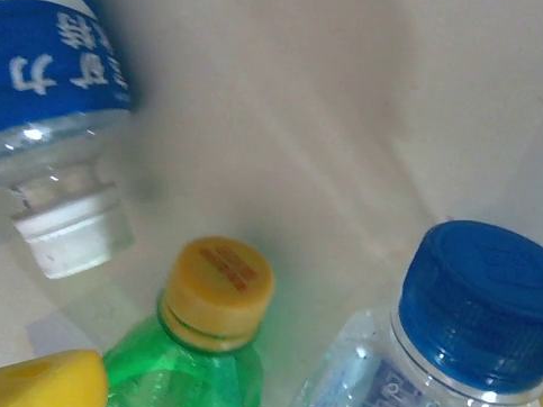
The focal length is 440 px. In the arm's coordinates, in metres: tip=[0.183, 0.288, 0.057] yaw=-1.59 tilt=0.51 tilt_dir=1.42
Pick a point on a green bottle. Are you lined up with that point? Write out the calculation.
Green bottle: pixel (184, 395)
Going straight down, the gripper lands at: (394, 282)
Error right in the image ≈ -0.049 m
Error up in the image ≈ -0.034 m
Image right, in the arm's axes = (cos(yaw), sin(yaw)) = (cos(-1.59), sin(-1.59)) = (-0.019, -1.000)
Image up, in the arm's axes = (-sin(yaw), cos(yaw)) = (1.000, -0.019)
Move = error right · image right + error up · image up = -0.049 · (-0.019, -1.000) + (-0.034) · (1.000, -0.019) = (-0.033, 0.050) m
Goal = tip + move = (0.183, 0.288) + (-0.033, 0.050) = (0.150, 0.338) m
Distance to move = √((-0.033)² + 0.050²) = 0.060 m
Lined up (within 0.02 m)? 0.060 ≥ 0.02, so no
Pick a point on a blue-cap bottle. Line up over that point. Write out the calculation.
Blue-cap bottle: pixel (488, 316)
Going straight down, the gripper lands at: (394, 282)
Error right in the image ≈ 0.030 m
Error up in the image ≈ 0.022 m (measured in the arm's xy plane; from this camera angle, the point appears below the landing spot)
Image right, in the arm's axes = (cos(yaw), sin(yaw)) = (cos(-1.59), sin(-1.59)) = (-0.019, -1.000)
Image up, in the arm's axes = (-sin(yaw), cos(yaw)) = (1.000, -0.019)
Move = error right · image right + error up · image up = 0.030 · (-0.019, -1.000) + 0.022 · (1.000, -0.019) = (0.021, -0.030) m
Goal = tip + move = (0.183, 0.288) + (0.021, -0.030) = (0.204, 0.258) m
Distance to move = √(0.021² + (-0.030)²) = 0.037 m
Already lined up (within 0.02 m)? 0.037 ≥ 0.02, so no
